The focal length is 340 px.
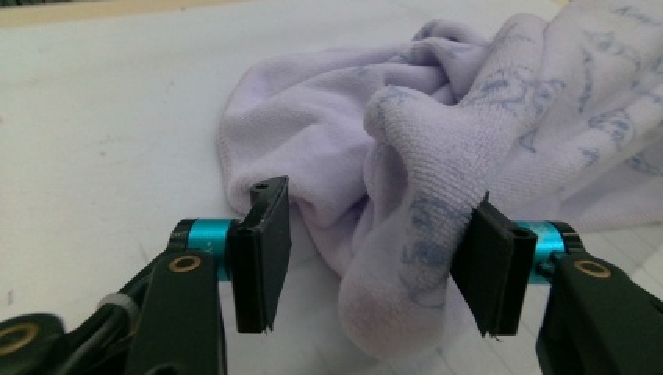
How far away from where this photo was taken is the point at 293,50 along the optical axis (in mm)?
248

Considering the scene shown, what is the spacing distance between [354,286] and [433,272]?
0.069 ft

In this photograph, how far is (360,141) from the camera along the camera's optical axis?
140mm

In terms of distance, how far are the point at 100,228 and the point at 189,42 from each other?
0.501ft

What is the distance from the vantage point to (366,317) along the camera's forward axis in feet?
0.291

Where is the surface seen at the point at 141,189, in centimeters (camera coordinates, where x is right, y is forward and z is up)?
(-8.6, 15.3, -0.2)

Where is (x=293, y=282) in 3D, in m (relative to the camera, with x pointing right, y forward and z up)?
(-0.015, 0.135, -0.038)

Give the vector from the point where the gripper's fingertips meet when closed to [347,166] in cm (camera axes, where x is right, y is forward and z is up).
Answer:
(-0.4, 1.9, 1.4)

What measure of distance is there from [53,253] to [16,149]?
6.6 centimetres

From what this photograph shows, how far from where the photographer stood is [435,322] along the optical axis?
8.9 cm

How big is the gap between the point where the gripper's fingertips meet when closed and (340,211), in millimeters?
17

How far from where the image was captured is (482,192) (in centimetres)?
8.7

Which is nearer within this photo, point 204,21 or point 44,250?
point 44,250

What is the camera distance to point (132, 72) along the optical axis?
205mm

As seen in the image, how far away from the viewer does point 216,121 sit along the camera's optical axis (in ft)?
0.619

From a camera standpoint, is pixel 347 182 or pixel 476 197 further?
pixel 347 182

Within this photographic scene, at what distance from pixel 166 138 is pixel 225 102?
0.042 meters

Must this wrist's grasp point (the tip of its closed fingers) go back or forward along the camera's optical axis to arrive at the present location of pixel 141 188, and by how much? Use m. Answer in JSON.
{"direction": "forward", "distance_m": 0.041}

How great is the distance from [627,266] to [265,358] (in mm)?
176

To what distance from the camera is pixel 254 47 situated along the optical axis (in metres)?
0.243

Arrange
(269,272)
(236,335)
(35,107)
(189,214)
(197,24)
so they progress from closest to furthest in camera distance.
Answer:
(269,272) → (236,335) → (189,214) → (35,107) → (197,24)

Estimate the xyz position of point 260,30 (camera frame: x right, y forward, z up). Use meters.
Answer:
(-0.054, 0.260, 0.120)

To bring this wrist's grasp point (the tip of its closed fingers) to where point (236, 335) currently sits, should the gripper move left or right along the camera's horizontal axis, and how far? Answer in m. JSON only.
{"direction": "left", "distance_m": 0.044}

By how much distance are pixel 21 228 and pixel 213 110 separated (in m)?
0.102

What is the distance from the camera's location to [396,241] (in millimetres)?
90

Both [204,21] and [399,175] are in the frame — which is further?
[204,21]

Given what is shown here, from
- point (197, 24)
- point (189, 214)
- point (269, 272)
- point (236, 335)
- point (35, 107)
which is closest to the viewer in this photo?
point (269, 272)
